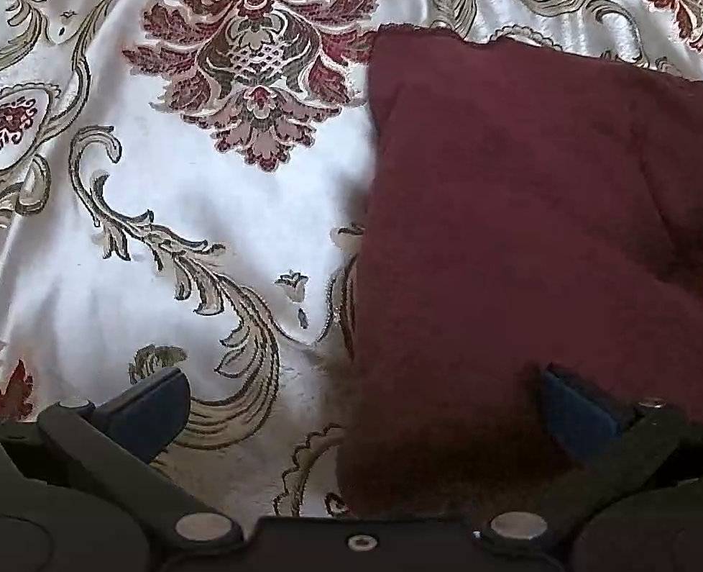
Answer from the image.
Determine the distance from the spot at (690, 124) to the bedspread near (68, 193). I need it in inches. 13.1in
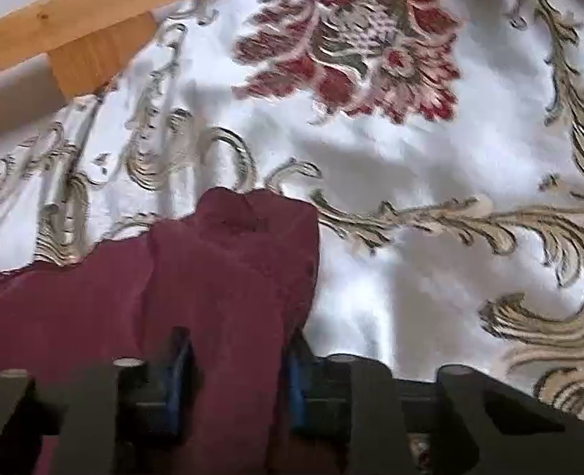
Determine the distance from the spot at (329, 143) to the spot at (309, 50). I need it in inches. 2.8in
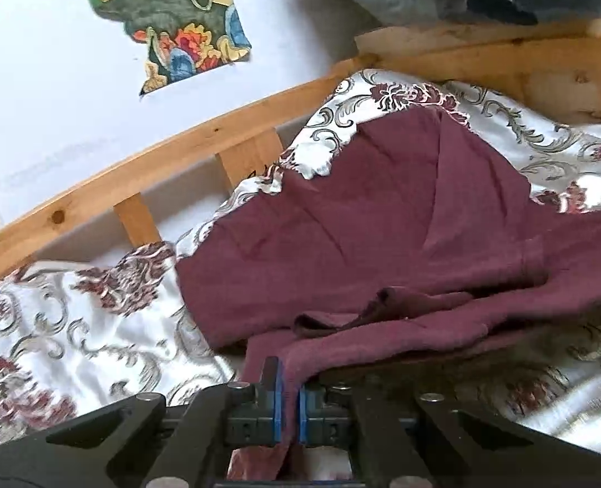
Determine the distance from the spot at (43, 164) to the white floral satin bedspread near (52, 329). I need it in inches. 11.0in
